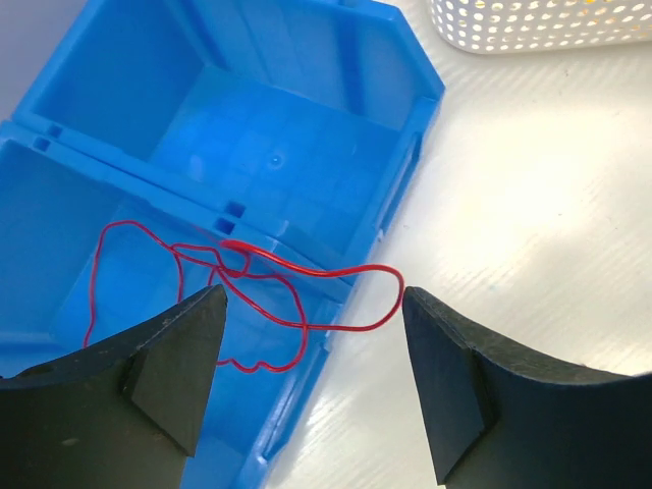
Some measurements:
Compute the depth of the spot at x=537, y=361 in camera coordinates. Tell me briefly.
Answer:
Somewhere near 0.077 m.
Find the distance between the spot at x=161, y=100 and the spot at x=305, y=467. Tell me briefly.
Answer:
Looks like 0.312 m.
Estimate depth: the spot at x=161, y=100. Tell me briefly.
Answer:
0.336 m from the camera.
Work out how far the spot at x=223, y=258 is from the camera's viewpoint. Tell me briefly.
Answer:
0.314 m.
